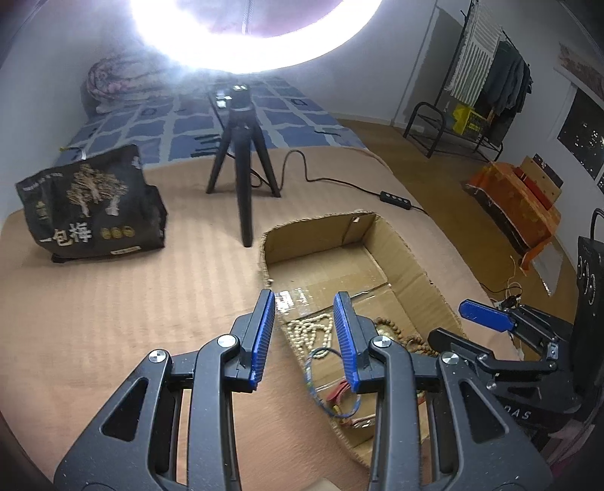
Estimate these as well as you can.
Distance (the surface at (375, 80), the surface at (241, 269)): 184.4 cm
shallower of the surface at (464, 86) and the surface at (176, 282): the surface at (176, 282)
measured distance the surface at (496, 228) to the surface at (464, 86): 112.1 cm
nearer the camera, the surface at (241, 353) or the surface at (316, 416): the surface at (241, 353)
